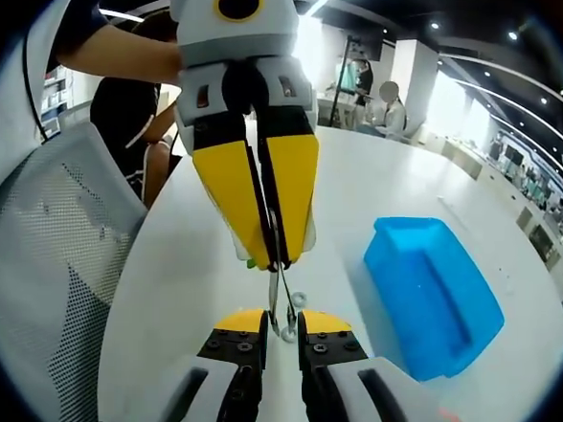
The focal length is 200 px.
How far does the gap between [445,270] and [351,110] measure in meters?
2.270

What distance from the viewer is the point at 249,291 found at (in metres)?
0.172

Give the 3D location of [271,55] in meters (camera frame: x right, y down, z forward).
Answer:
(-0.007, -0.101, 0.104)

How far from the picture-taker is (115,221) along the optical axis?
0.195m

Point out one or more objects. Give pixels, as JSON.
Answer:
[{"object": "tweezers", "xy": [275, 286]}]

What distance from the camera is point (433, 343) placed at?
95 mm

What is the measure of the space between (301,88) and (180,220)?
0.695 ft

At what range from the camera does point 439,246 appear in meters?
0.204

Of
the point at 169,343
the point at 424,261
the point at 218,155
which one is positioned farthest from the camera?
the point at 424,261

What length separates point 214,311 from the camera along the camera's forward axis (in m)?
0.151

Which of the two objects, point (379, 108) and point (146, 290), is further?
point (379, 108)

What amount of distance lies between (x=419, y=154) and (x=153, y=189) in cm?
105.0

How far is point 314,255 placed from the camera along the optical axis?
21.5 centimetres

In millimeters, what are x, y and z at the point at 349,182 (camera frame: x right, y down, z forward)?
(129, -55, 366)

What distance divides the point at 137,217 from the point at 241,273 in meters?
0.171

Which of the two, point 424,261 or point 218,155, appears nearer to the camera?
point 218,155

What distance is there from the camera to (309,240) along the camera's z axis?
81 mm

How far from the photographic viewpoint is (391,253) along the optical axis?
0.165 metres
